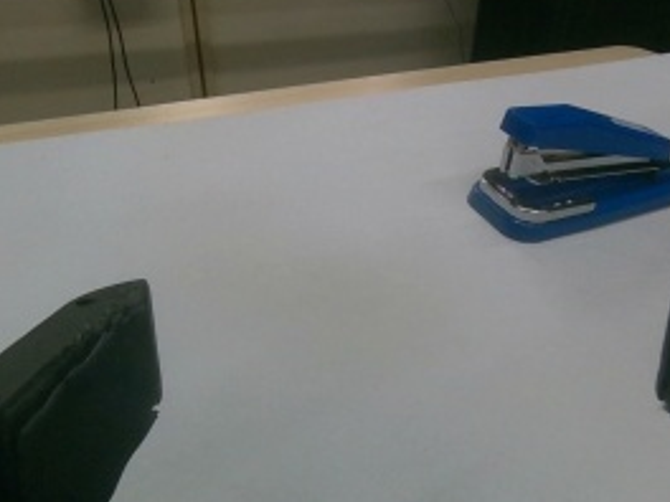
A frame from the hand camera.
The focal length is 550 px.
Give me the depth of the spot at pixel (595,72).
1.7 feet
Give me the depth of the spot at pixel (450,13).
5.8 feet
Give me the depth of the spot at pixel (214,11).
4.7 feet
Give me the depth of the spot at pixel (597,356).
0.7 feet
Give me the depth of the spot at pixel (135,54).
4.5 feet
